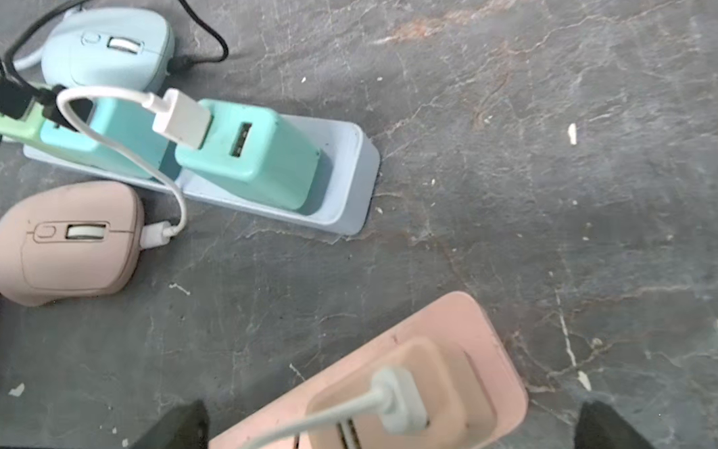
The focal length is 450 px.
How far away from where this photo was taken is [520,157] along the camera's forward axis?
0.190 m

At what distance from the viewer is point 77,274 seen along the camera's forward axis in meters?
0.249

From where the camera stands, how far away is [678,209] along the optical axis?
16.2cm

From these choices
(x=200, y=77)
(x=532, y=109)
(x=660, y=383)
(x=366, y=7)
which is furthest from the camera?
(x=200, y=77)

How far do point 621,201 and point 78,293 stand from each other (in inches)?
10.35

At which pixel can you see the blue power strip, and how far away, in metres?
(345,186), 0.191 metres

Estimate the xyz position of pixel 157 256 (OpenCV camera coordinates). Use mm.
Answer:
(-110, 15, 264)

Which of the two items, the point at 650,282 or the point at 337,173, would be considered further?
the point at 337,173

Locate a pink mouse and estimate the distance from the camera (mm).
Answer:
(63, 243), 249 mm

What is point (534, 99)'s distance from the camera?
0.193 m

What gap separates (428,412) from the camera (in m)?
0.112

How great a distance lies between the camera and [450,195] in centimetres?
20.0

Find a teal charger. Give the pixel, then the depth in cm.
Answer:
[248,159], 15.6 cm

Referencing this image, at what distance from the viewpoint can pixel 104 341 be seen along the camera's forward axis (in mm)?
264

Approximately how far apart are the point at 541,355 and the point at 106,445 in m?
0.214

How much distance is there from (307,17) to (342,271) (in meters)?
0.143

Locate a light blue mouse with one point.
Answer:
(109, 45)

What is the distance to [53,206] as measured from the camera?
257 millimetres

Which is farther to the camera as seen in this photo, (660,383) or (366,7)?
(366,7)

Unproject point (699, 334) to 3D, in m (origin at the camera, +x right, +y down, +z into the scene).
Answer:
(0.117, 0.035, 0.153)

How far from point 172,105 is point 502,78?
0.140 m

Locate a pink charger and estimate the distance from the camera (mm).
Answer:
[443,417], 110 mm
